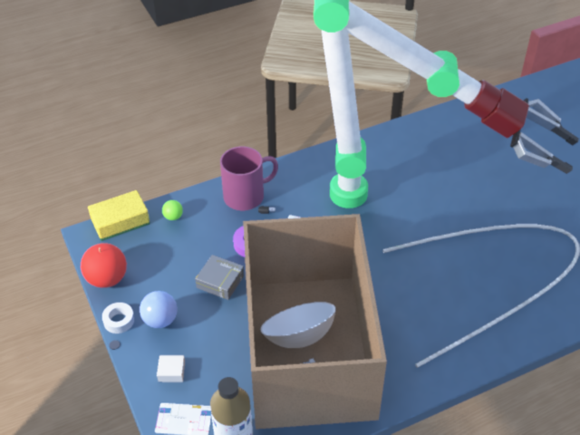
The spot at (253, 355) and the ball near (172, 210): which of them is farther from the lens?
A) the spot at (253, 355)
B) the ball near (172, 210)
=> B
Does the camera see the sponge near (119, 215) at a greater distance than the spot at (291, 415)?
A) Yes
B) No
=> A
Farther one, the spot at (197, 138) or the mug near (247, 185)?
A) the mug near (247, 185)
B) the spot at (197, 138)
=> B
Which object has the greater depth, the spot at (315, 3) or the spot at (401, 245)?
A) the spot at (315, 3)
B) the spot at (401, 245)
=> B
